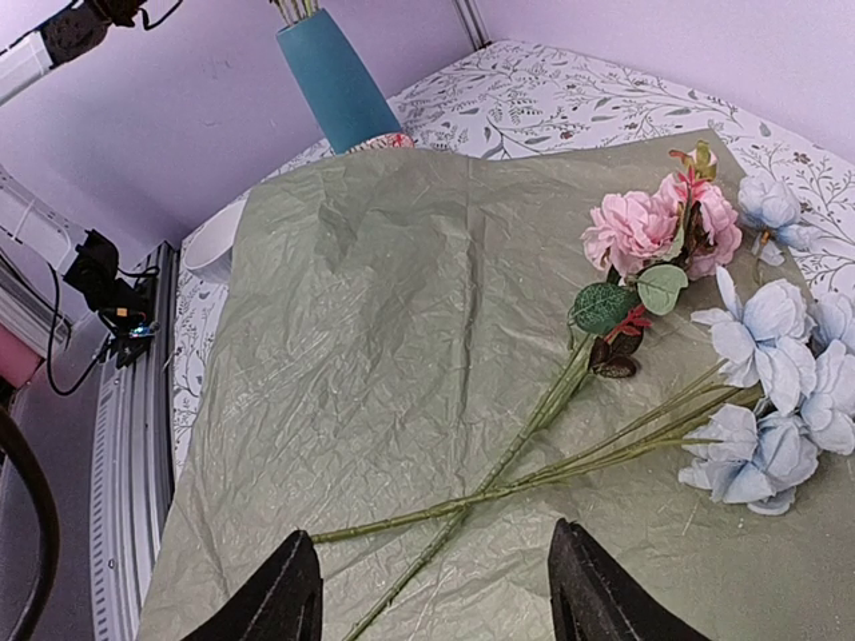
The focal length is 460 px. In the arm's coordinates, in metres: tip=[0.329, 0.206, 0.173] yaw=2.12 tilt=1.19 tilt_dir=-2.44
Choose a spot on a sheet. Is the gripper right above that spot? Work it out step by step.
Sheet: at (390, 341)
Spot straight below the gripper: (541, 598)
Gap right in the image: about -0.092 m
Gap up in the image: about 0.198 m
Image right, in the arm's axes = (cos(yaw), sin(yaw)) = (cos(2.12), sin(2.12)) = (-0.522, 0.853)
Image up, in the arm's axes = (-sin(yaw), cos(yaw)) = (-0.853, -0.522)
Move = gap right * image right + gap up * image up = -0.092 * (-0.522, 0.853) + 0.198 * (-0.853, -0.522) = (-0.121, -0.182) m
Goal = tip + move = (0.329, 0.206) + (-0.121, -0.182) = (0.208, 0.024) m
Length of the move = sqrt((-0.121)^2 + (-0.182)^2) = 0.219 m
Lined up (within 0.02 m)? 0.219 >= 0.02, so no
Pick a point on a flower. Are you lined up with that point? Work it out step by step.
Flower: at (633, 227)
Spot straight below the gripper: (541, 598)
Gap right in the image: about 0.100 m
Gap up in the image: about 0.193 m
Image right, in the arm's axes = (cos(yaw), sin(yaw)) = (cos(2.12), sin(2.12)) = (-0.522, 0.853)
Image up, in the arm's axes = (-sin(yaw), cos(yaw)) = (-0.853, -0.522)
Move = gap right * image right + gap up * image up = 0.100 * (-0.522, 0.853) + 0.193 * (-0.853, -0.522) = (-0.217, -0.015) m
Goal = tip + move = (0.329, 0.206) + (-0.217, -0.015) = (0.112, 0.191) m
Length of the move = sqrt((-0.217)^2 + (-0.015)^2) = 0.218 m
Lined up (within 0.02 m)? 0.218 >= 0.02, so no
